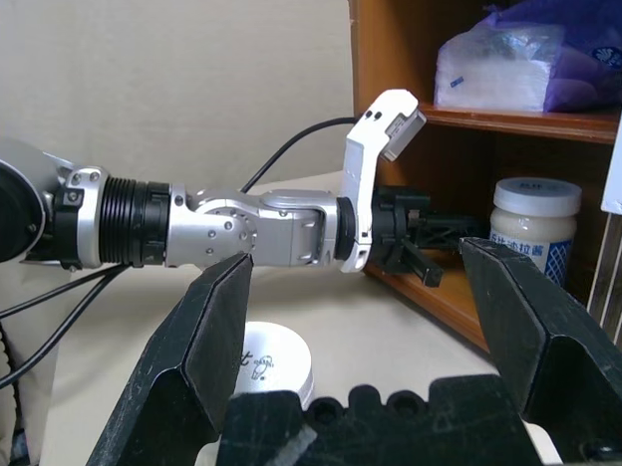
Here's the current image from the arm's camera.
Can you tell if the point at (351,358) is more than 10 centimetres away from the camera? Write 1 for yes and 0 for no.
1
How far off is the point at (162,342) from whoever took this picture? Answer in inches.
Somewhere near 2.8 inches.
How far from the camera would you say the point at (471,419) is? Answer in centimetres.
Its depth is about 5.8 centimetres.
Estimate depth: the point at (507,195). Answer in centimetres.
Roughly 27.0 centimetres from the viewpoint.
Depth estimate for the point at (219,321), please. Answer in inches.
Around 3.2 inches.
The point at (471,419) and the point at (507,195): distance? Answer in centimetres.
About 24.6 centimetres, straight-line.
